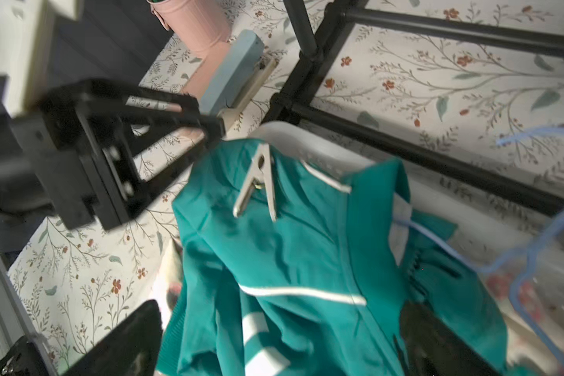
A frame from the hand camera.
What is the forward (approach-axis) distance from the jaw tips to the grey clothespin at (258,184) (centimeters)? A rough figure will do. 11 centimetres
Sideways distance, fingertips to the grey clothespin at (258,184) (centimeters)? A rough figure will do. 2 centimetres left
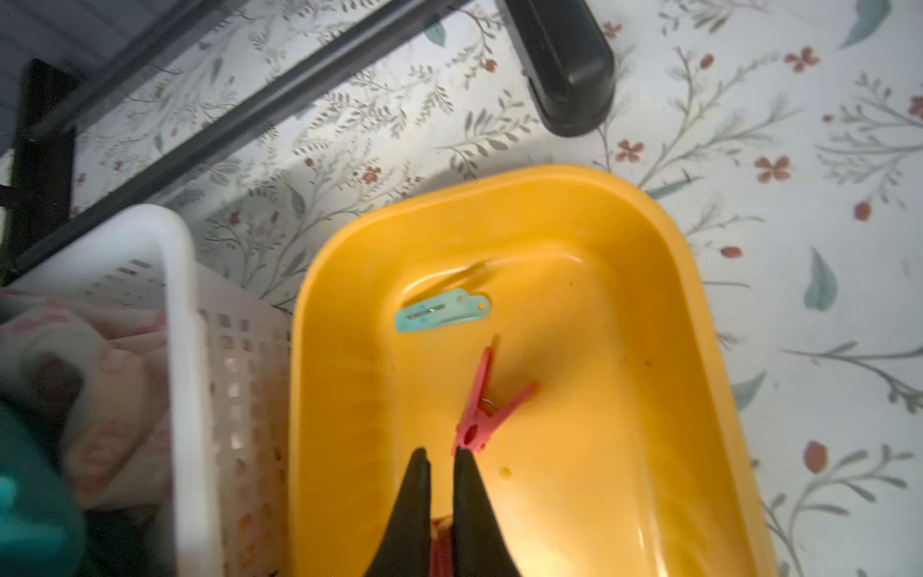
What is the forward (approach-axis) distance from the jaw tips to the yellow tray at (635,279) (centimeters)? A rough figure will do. 7 centimetres
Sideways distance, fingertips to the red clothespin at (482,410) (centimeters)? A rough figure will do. 2 centimetres right
